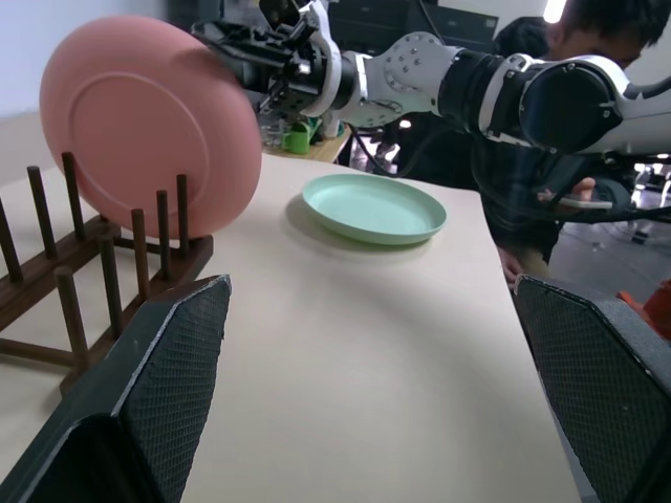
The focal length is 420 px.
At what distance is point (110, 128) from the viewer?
13.13 inches

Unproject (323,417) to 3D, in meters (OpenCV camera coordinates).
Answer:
(-0.009, 0.106, 0.267)

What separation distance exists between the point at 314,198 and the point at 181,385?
517 millimetres

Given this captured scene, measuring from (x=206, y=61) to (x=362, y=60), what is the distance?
0.516ft

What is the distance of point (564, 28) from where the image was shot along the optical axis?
87.7 centimetres

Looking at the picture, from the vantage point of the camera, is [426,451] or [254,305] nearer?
[426,451]

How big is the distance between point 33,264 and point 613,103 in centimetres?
46.4

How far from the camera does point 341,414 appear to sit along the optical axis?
27.1cm

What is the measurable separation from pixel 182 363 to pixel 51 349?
261 millimetres

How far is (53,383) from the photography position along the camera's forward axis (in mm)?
259

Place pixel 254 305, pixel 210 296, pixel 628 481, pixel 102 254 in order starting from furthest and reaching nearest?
1. pixel 254 305
2. pixel 102 254
3. pixel 210 296
4. pixel 628 481

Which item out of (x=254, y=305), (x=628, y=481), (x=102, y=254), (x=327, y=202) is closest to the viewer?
(x=628, y=481)

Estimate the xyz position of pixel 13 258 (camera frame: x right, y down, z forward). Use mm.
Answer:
(-247, 3, 309)

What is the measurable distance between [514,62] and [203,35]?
247 mm

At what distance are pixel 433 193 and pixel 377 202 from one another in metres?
0.13

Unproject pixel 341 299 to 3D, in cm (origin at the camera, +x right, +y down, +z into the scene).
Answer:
(0.4, 4.2, 38.5)

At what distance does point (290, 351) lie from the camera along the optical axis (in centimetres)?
31.7

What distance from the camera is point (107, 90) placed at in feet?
1.04

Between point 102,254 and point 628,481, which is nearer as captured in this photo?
point 628,481

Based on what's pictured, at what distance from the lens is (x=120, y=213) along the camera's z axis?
376mm

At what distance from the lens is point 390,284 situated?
42.0cm

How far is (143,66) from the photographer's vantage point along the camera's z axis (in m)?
0.31

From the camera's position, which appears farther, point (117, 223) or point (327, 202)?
point (327, 202)
